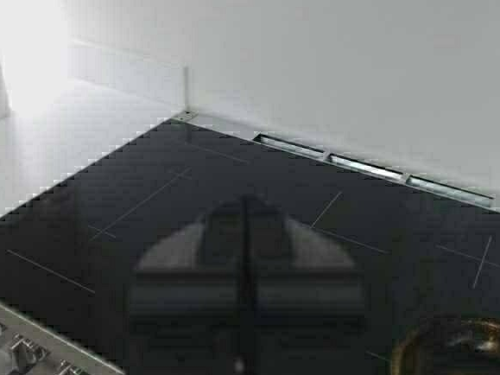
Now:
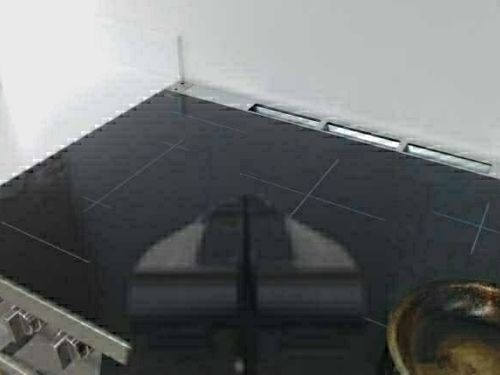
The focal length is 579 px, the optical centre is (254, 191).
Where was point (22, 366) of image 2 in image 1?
out of view
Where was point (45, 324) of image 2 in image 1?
[48, 353]
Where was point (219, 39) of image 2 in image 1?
[225, 70]
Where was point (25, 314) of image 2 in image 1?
[29, 343]
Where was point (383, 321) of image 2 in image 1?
[386, 356]
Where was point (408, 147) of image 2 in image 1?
[412, 180]
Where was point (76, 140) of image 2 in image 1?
[83, 168]
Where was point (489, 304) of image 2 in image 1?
[491, 340]
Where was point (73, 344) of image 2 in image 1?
[77, 374]
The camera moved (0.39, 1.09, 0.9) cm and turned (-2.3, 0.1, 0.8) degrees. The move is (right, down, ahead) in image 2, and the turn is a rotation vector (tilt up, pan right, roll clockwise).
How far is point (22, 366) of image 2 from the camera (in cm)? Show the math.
In image 1: out of view, so can't triangulate
Estimated depth: about 74.2 cm
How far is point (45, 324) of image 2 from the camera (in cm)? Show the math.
In image 1: (48, 353)
Lens distortion: small
With the camera's turn undone = (48, 353) rotated by (2.3, -0.1, -0.8) degrees = (51, 331)
Disparity in y = 331 - 324 = 7 px, too small to triangulate
Estimated depth: about 70.3 cm
